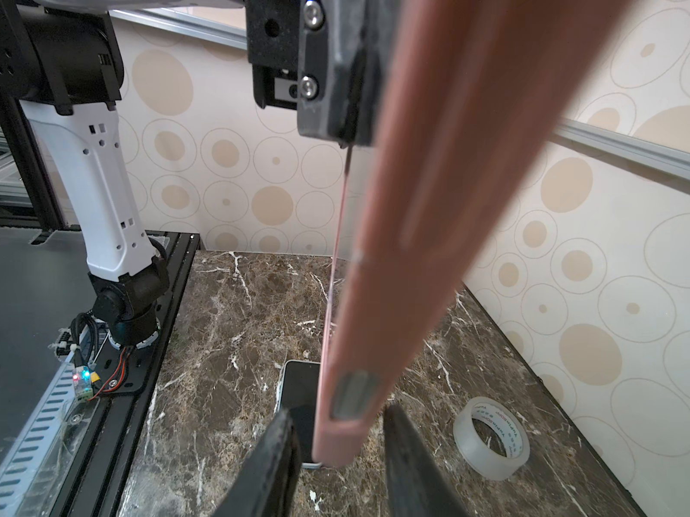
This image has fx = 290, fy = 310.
the surface at <345, 454> / the surface at <248, 446> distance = 408 millimetres
the surface at <48, 500> / the surface at <47, 366> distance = 178 millimetres
the surface at <25, 279> / the surface at <199, 327> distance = 325 millimetres
the surface at <570, 135> observed depth = 584 millimetres
depth at the surface at <248, 446> = 393 millimetres
camera distance the surface at <48, 500> minus the surface at <345, 454> = 243 millimetres
